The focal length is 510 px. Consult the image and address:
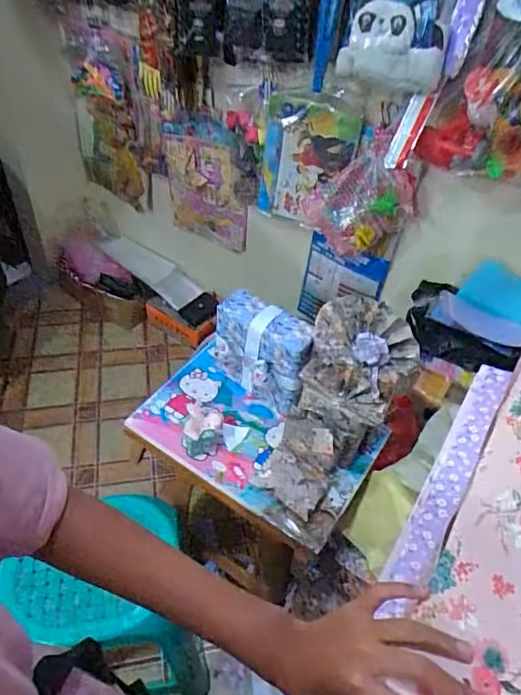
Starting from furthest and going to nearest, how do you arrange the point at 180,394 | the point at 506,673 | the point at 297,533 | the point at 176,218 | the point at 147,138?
1. the point at 176,218
2. the point at 147,138
3. the point at 180,394
4. the point at 297,533
5. the point at 506,673

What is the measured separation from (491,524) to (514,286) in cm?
92.7

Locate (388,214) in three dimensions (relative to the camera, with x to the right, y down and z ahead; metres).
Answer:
(0.323, -0.336, 1.280)

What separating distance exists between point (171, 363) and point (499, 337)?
1.086 metres

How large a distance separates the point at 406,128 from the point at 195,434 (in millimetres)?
739

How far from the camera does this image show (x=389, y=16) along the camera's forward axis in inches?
34.25

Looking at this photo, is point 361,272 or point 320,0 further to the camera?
point 361,272

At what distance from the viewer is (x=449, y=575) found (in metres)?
0.380

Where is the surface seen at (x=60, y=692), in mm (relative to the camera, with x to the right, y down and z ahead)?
(-156, 269, 394)

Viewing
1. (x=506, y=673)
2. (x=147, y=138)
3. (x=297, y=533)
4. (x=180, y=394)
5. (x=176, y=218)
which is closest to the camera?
(x=506, y=673)

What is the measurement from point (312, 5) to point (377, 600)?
1072 millimetres

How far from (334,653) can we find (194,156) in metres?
1.325

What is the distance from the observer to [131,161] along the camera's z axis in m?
1.611

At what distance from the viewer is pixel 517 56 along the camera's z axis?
2.759 feet

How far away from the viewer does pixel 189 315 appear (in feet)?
6.029

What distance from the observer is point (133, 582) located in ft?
1.314

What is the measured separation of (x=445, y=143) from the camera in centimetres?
99.8

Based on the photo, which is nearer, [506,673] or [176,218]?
[506,673]

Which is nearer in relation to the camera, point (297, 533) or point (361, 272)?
point (297, 533)

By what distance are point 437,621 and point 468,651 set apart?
25 mm

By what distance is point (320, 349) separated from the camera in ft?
3.246

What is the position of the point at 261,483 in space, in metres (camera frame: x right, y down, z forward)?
(0.002, 0.264, 0.985)

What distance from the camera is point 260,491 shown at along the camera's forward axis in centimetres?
99.0
